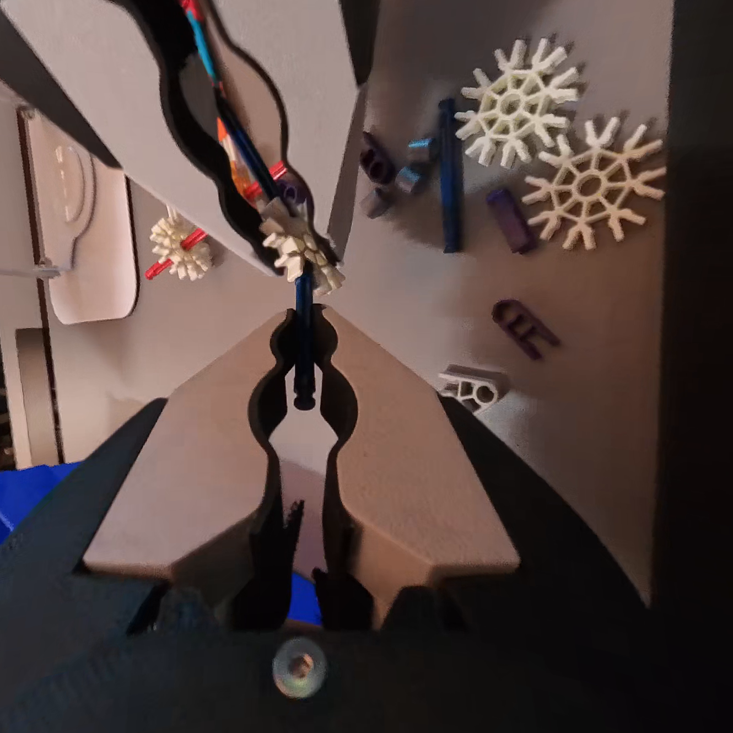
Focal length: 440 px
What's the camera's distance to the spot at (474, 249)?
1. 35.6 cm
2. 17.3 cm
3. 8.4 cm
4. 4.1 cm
2. 17.3 cm
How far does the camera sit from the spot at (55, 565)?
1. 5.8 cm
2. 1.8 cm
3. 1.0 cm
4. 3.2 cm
1. 5.8 cm
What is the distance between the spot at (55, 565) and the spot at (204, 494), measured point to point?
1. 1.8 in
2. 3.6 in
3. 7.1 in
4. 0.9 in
4. 0.9 in
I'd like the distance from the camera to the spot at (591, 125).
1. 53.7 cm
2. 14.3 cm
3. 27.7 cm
2. 14.3 cm
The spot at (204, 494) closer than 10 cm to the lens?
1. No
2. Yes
2. Yes
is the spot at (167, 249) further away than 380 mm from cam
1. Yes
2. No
2. No
